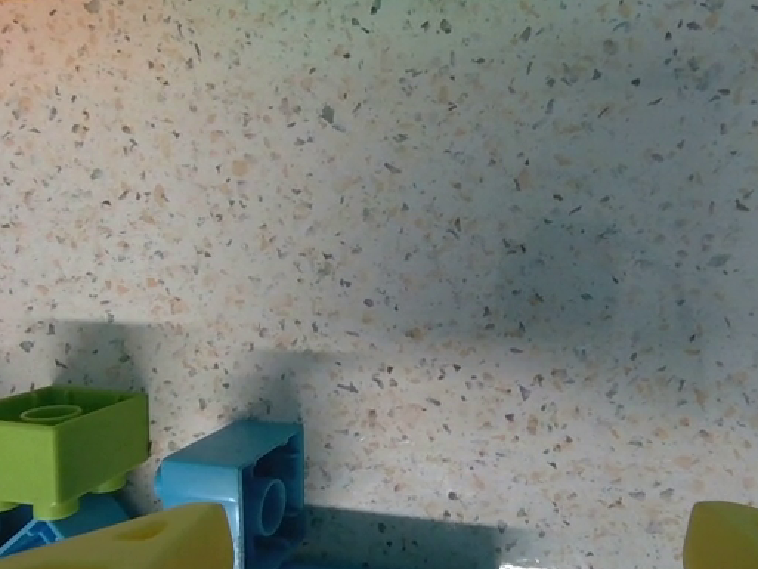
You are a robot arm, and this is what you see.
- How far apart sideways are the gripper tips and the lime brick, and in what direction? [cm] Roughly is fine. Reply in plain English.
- Compared with the fingertips, the lime brick sits off to the side by 9 cm to the left.
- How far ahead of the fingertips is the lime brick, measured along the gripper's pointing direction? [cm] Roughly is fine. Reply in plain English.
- To be level with the lime brick, the gripper must still advance 3 cm.
